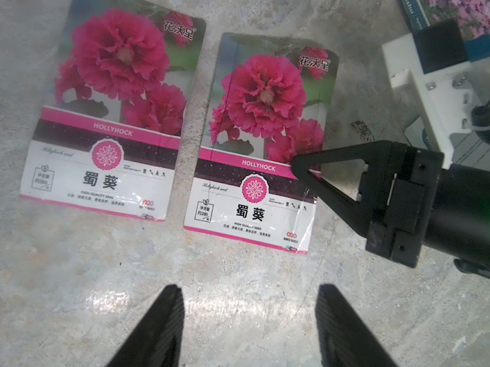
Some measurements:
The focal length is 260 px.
Query: Would you say the packet at pixel column 105, row 142 is less than 44 cm from the gripper's fingertips? Reply YES or NO.
Result: YES
